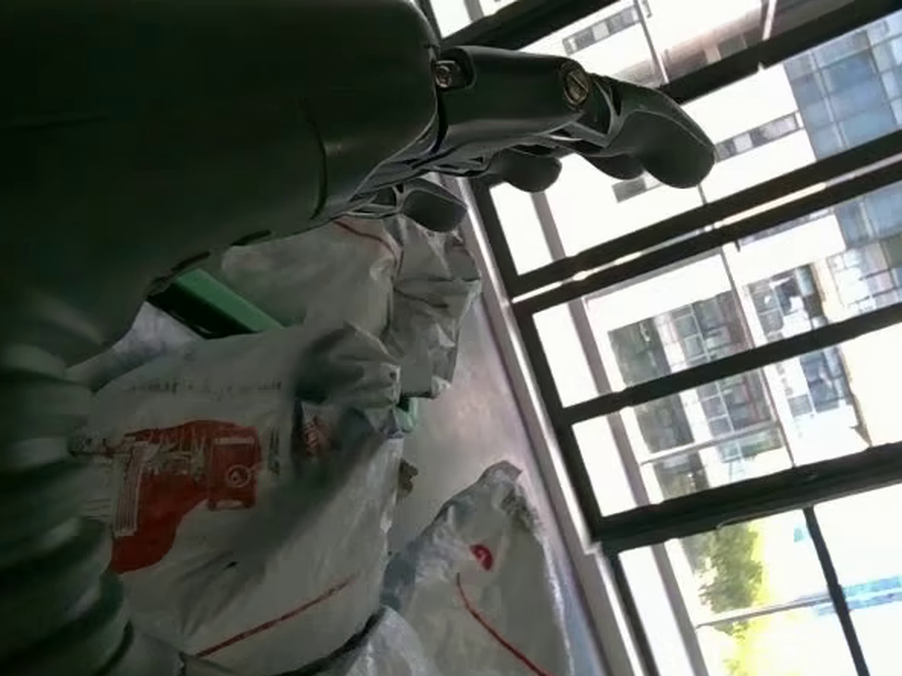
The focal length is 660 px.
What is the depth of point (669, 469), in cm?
246.5
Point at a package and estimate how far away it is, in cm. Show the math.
Position in the image: (239, 440)
Opposite edges: (224, 339), (275, 674)
Apparent size = √((275 - 224)² + (674 - 339)²) = 339 px
True size ≈ 13.0 cm
Distance = focal length · true size / apparent size = 660 · 13.0 / 339 = 25.3 cm
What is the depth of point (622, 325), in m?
2.456
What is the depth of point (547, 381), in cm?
258.2
